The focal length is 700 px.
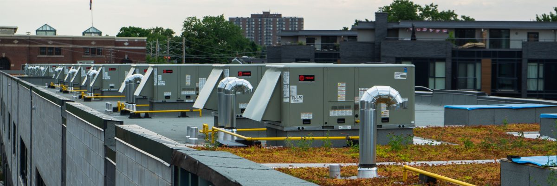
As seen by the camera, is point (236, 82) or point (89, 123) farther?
point (236, 82)

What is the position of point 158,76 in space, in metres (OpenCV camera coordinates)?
(-5.09, -0.70, 29.78)

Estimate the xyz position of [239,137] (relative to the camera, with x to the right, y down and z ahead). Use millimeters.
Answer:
(-1051, 1215, 19031)

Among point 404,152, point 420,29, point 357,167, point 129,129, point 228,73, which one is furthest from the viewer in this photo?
point 420,29

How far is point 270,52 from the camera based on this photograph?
79250 mm

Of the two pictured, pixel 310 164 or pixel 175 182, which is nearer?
pixel 175 182

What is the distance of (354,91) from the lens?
18.5 metres

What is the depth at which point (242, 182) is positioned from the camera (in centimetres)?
644

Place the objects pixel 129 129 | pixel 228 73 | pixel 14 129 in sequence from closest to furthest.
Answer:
1. pixel 129 129
2. pixel 228 73
3. pixel 14 129

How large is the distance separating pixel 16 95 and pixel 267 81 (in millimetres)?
21028

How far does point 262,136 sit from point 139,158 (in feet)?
42.2

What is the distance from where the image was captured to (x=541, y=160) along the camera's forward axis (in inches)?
425

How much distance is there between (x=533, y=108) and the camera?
26531 millimetres

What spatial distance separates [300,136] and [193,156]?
10188 millimetres

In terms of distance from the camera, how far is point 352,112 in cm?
1852

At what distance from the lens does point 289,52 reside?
244 feet

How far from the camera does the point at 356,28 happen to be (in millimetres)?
69750

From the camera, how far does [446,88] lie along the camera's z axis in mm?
54844

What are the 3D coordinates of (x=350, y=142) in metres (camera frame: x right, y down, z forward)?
(1.90, 1.30, 18.44)

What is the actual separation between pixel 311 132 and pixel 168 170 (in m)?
9.41

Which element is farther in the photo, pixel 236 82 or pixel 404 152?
pixel 236 82

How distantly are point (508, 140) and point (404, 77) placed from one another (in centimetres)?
338

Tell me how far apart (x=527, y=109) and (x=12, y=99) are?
2679cm
